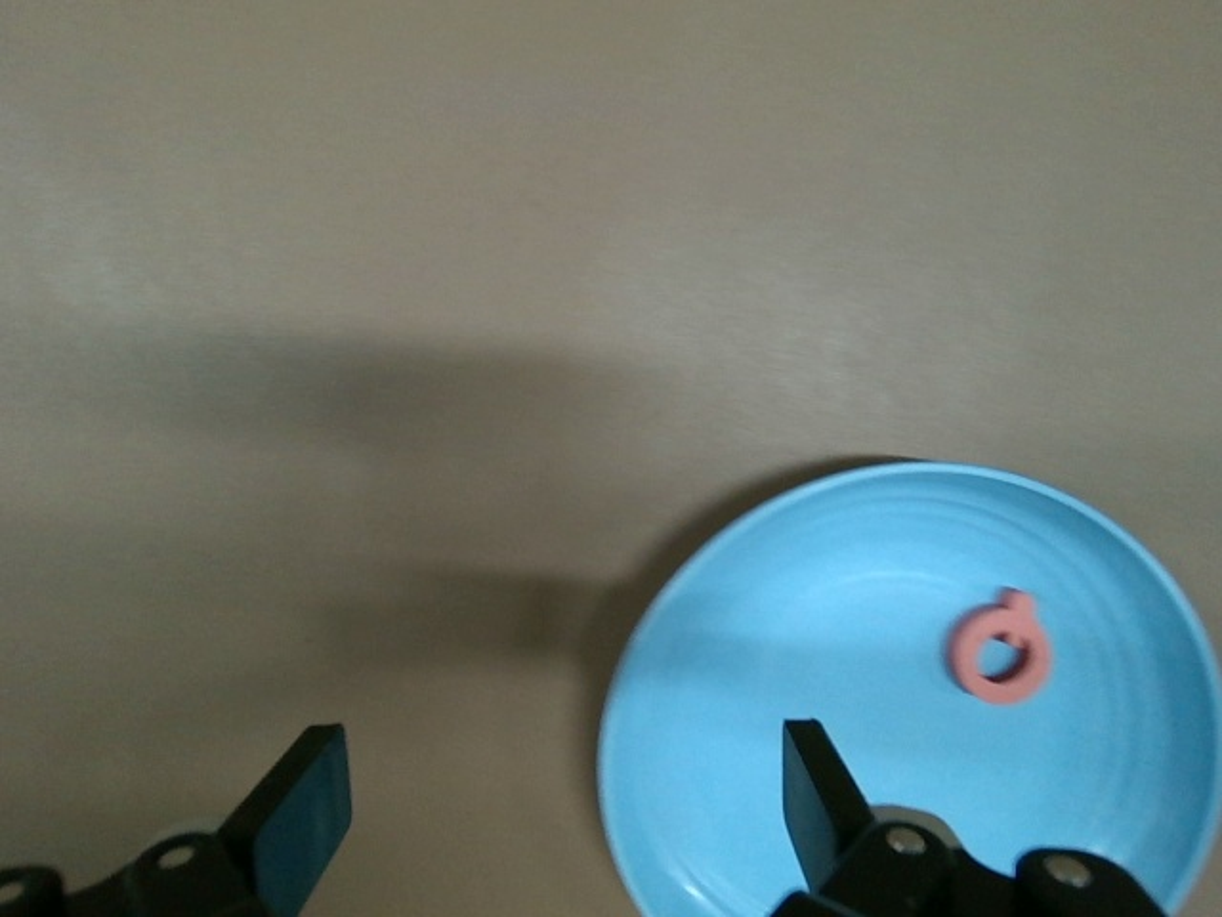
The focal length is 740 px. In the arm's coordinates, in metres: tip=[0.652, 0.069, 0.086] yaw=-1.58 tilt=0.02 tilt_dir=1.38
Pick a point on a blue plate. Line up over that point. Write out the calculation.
Blue plate: pixel (816, 612)
Going straight down, the gripper lands at: (586, 607)
Gap right in the image ≈ 0.077 m
Gap up in the image ≈ -0.001 m
Image right, in the arm's axes = (cos(yaw), sin(yaw)) = (cos(-1.58), sin(-1.58)) = (-0.009, -1.000)
Image up, in the arm's axes = (-sin(yaw), cos(yaw)) = (1.000, -0.009)
Move = gap right × image right + gap up × image up = 0.077 × (-0.009, -1.000) + (-0.001) × (1.000, -0.009) = (-0.002, -0.077) m
Target = tip + move = (0.652, 0.069) + (-0.002, -0.077) = (0.650, -0.008) m
Length of the move = √((-0.002)² + (-0.077)²) = 0.077 m
Lined up before the move (within 0.02 m)? 0.077 ≥ 0.02, so no
